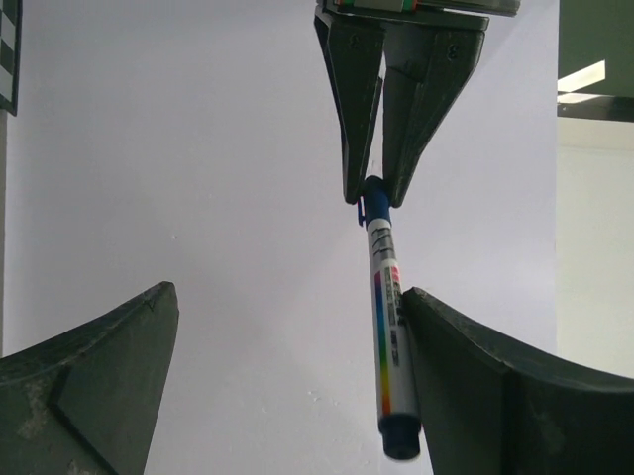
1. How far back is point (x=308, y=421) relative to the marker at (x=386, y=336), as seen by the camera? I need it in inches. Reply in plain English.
It's 22.5 inches farther away.
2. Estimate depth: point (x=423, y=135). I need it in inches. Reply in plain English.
The camera is 7.5 inches from point (x=423, y=135).
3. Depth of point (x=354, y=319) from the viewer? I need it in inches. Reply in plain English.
Roughly 28.4 inches from the viewpoint.
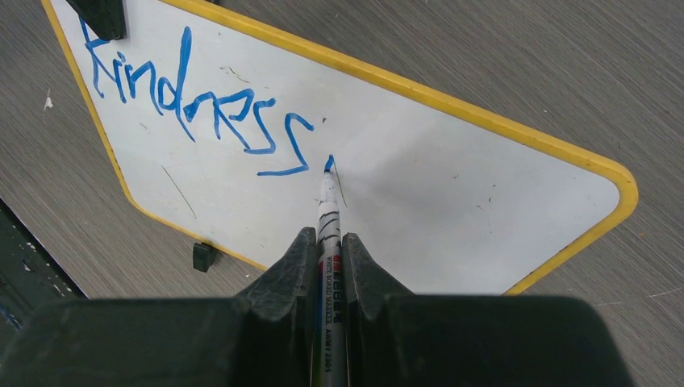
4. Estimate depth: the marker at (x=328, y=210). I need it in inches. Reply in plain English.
The camera is 6.2 inches from the marker at (x=328, y=210).
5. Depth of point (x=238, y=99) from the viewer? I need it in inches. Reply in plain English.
Roughly 7.1 inches from the viewpoint.
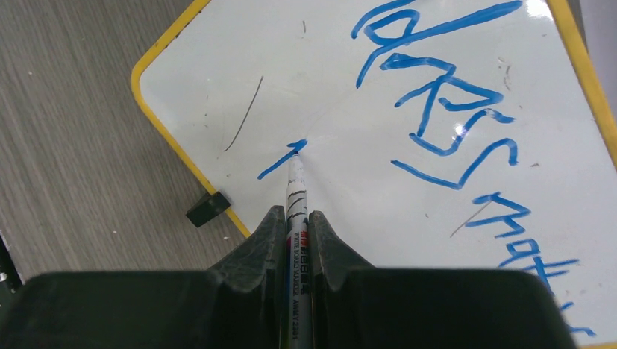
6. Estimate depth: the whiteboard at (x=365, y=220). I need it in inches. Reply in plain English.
The camera is 7.9 inches from the whiteboard at (x=365, y=220).
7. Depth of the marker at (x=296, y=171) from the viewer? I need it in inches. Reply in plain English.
Roughly 6.6 inches from the viewpoint.
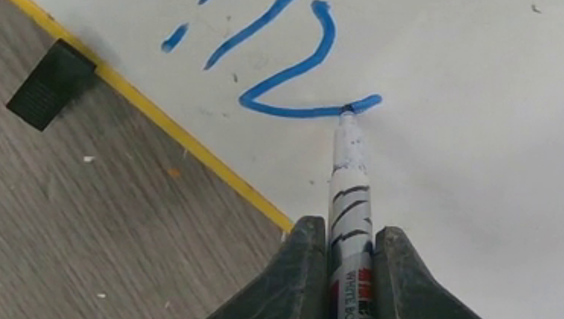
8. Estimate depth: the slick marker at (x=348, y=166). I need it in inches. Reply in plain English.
The camera is 6.3 inches from the slick marker at (x=348, y=166).
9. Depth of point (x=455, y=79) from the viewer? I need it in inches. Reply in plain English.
Roughly 6.5 inches from the viewpoint.
